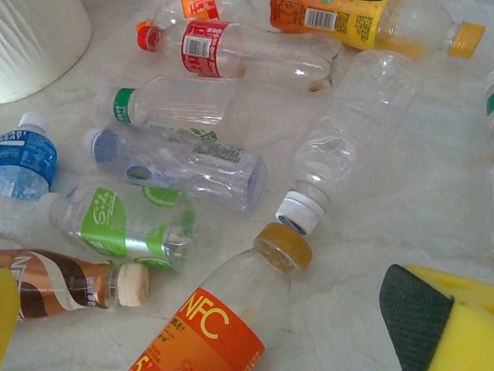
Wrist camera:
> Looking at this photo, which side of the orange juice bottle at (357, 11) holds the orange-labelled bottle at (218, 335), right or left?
left
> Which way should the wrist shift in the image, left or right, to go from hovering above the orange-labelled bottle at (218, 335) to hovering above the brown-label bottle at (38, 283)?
left
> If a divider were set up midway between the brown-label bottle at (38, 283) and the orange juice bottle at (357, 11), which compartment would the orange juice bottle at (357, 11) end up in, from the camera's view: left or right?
right
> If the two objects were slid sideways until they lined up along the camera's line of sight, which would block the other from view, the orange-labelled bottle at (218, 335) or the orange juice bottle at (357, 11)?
the orange-labelled bottle
